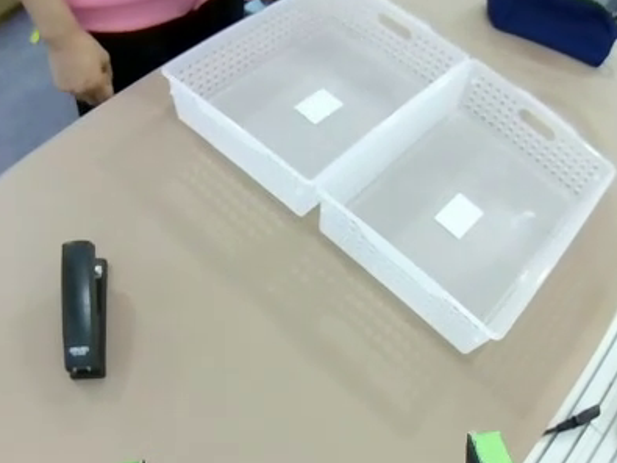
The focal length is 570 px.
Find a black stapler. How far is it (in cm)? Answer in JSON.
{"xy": [85, 272], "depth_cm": 47.7}
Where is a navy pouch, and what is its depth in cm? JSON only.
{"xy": [536, 10], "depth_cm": 70.0}
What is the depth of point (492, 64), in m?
0.71
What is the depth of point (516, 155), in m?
0.63
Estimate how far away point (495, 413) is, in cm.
50.2
